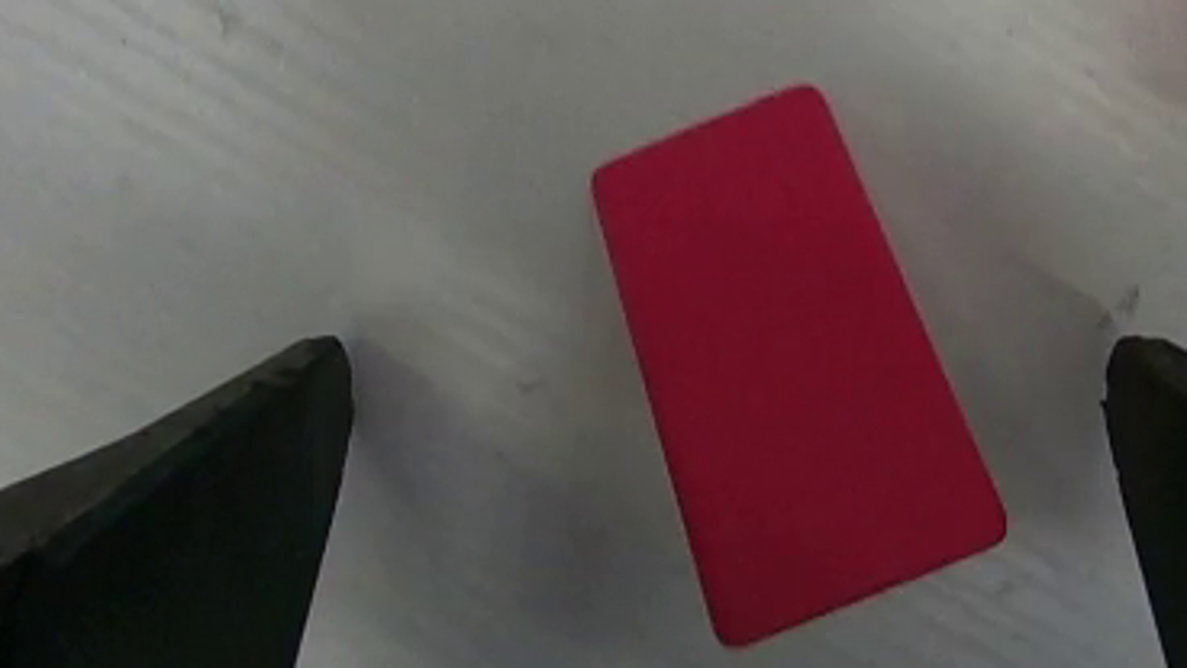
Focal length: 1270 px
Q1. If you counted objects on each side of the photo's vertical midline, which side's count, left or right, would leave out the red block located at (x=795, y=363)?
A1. left

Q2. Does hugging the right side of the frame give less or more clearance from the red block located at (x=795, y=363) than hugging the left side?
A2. less

